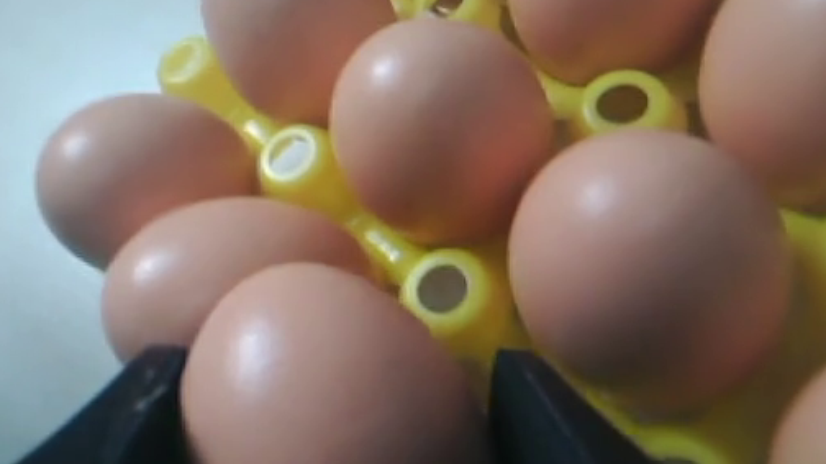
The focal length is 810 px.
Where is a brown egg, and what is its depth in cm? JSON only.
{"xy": [336, 446], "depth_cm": 9.0}
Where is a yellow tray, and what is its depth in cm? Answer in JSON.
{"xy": [444, 289], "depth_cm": 14.9}
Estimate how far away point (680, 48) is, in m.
0.16
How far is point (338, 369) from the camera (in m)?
0.09
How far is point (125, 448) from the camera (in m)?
0.09
